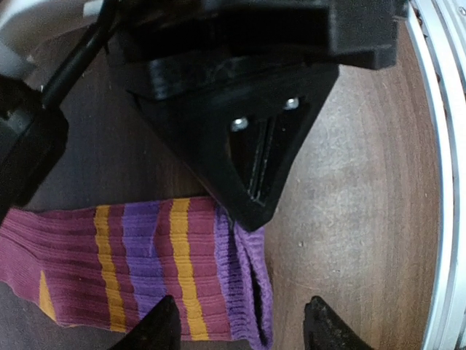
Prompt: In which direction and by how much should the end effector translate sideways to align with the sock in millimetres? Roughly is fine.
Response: left: 88

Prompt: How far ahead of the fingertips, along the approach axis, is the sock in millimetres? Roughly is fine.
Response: 30

